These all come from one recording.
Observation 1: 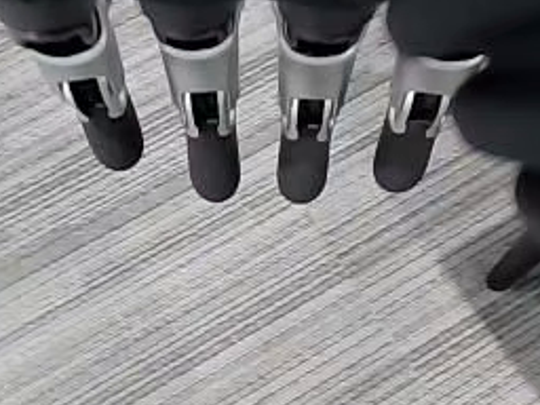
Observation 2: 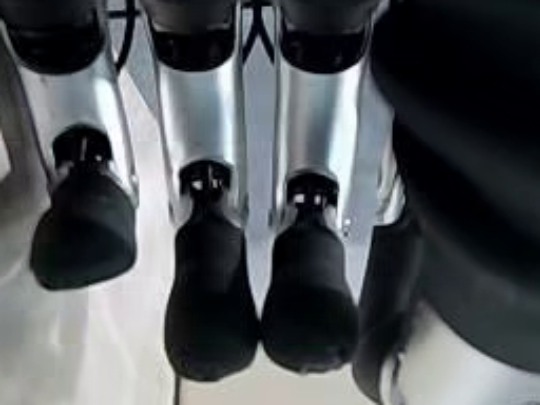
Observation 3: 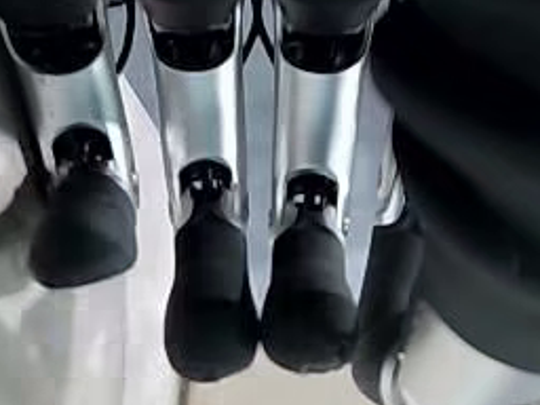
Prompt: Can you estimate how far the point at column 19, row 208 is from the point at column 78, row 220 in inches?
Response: 0.5 inches

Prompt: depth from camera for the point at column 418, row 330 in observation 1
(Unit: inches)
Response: 23.0 inches

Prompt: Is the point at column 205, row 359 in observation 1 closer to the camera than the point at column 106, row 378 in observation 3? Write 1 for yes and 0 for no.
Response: 0

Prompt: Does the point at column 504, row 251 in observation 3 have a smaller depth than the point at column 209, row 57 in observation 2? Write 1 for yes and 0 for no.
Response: 1

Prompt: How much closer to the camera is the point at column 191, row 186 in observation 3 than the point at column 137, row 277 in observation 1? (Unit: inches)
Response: 18.5 inches

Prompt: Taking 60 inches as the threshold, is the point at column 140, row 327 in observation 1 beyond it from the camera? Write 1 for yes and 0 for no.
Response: 0

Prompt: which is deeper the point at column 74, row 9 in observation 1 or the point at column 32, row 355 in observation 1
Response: The point at column 32, row 355 in observation 1

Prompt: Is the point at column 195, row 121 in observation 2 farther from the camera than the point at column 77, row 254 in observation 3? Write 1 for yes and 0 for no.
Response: 1

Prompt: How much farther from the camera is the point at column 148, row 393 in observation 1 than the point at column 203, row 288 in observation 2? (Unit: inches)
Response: 17.4 inches

